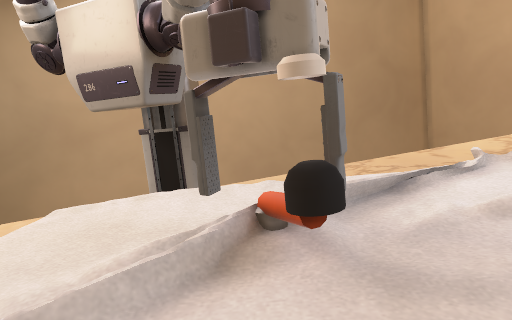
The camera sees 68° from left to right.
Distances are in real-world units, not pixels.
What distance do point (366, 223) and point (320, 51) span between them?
144 mm

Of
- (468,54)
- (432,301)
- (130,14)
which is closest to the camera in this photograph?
(432,301)

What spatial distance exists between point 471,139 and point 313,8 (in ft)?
7.599

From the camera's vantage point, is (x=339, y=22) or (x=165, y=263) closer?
(x=165, y=263)

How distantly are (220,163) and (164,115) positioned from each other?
3.222ft

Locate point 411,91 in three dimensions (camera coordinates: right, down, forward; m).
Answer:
(1.003, -0.442, 2.450)

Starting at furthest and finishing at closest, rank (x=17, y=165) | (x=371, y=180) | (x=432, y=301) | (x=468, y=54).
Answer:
(x=468, y=54)
(x=17, y=165)
(x=371, y=180)
(x=432, y=301)

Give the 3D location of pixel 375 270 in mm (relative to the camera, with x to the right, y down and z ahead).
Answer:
(72, 67, 229)

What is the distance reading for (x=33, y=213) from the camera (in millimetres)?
1761

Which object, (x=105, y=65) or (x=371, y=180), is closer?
(x=371, y=180)

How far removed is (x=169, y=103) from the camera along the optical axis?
0.975 meters

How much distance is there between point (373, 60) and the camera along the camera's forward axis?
232.6 cm

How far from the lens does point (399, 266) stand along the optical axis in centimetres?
23.1

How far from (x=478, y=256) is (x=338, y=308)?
10.4 cm

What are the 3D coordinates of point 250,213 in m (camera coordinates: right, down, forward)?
(-0.004, 0.041, 0.294)

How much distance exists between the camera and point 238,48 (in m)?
0.261

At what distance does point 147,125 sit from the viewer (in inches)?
43.91

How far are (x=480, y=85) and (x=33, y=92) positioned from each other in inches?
90.45

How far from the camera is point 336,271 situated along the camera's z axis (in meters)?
0.231

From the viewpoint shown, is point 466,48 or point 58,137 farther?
point 466,48

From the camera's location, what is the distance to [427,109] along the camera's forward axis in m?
2.503

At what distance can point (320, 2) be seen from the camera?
0.899 ft

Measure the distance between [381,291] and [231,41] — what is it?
183 millimetres
